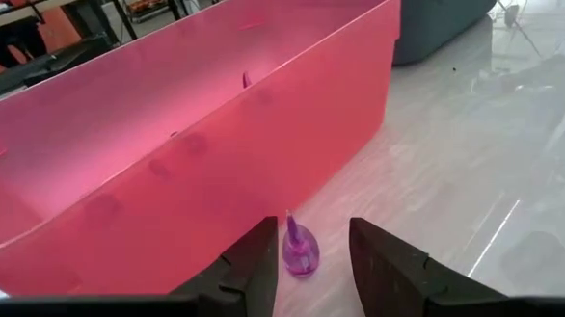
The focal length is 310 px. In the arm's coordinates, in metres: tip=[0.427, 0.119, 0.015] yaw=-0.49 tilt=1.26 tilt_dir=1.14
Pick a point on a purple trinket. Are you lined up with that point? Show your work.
Purple trinket: at (299, 252)
Spot straight below the gripper: (320, 259)
Offset right in the picture ~ -0.007 m
Offset up in the picture ~ 0.003 m
Picture right, in the arm's axes = (cos(yaw), sin(yaw)) = (cos(-0.49), sin(-0.49)) = (0.882, -0.471)
Picture up, in the arm's axes = (-sin(yaw), cos(yaw)) = (0.471, 0.882)
Move = offset right * picture right + offset up * picture up = -0.007 * (0.882, -0.471) + 0.003 * (0.471, 0.882) = (-0.005, 0.006) m
New position = tip + move = (0.427, 0.119) + (-0.005, 0.006) = (0.422, 0.125) m
Length of the move = sqrt((-0.005)**2 + 0.006**2) = 0.008 m
Lined up (within 0.02 m)? 0.008 < 0.02, so yes
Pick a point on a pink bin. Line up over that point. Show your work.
Pink bin: at (197, 145)
Spot straight below the gripper: (320, 259)
Offset right in the picture ~ -0.026 m
Offset up in the picture ~ -0.002 m
Picture right, in the arm's axes = (cos(yaw), sin(yaw)) = (cos(-0.49), sin(-0.49)) = (0.882, -0.471)
Picture up, in the arm's axes = (-sin(yaw), cos(yaw)) = (0.471, 0.882)
Move = offset right * picture right + offset up * picture up = -0.026 * (0.882, -0.471) + (-0.002) * (0.471, 0.882) = (-0.024, 0.010) m
New position = tip + move = (0.427, 0.119) + (-0.024, 0.010) = (0.403, 0.129) m
Length of the move = sqrt((-0.024)**2 + 0.010**2) = 0.026 m
Lined up before the move (within 0.02 m)? 0.026 >= 0.02, so no
